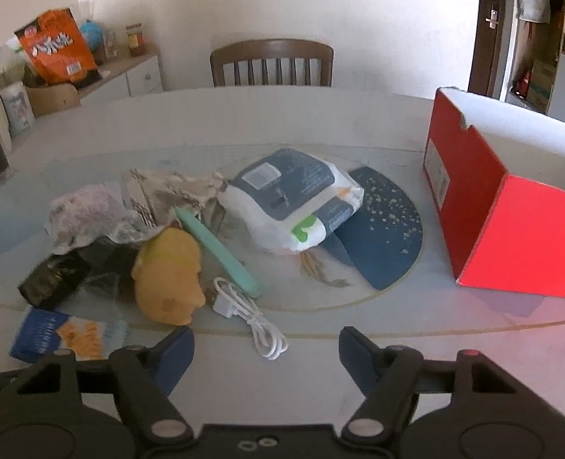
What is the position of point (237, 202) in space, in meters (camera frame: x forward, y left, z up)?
(0.263, 0.035, 0.021)

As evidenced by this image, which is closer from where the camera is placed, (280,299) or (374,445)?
(374,445)

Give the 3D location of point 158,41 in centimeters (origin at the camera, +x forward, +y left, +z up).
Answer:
(113.1, 48.6, 76.9)

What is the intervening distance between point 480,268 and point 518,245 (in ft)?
0.124

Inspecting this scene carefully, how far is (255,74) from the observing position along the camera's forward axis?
1.180 metres

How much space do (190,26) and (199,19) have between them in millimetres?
45

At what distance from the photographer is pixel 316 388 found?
0.187 meters

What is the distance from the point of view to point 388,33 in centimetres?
108.3

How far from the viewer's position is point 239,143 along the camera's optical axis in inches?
17.67

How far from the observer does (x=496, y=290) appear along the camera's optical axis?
242mm

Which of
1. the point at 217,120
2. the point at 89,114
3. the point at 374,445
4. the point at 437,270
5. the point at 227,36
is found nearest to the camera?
the point at 374,445

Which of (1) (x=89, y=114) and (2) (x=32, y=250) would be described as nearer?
(2) (x=32, y=250)

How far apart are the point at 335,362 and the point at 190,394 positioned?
94 mm

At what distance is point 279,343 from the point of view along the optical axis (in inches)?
8.28

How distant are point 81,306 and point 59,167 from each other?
32.3 centimetres

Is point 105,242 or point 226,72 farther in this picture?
point 226,72

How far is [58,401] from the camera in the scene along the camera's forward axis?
0.173ft

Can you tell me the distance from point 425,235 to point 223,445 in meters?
0.290

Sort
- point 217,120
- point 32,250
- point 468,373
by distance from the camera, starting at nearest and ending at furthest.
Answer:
point 468,373 → point 32,250 → point 217,120

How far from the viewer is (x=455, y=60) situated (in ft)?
3.633

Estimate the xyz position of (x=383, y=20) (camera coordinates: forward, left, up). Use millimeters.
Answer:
(1051, -387, 798)

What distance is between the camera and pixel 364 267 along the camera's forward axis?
26.7cm

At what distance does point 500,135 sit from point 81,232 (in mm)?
468
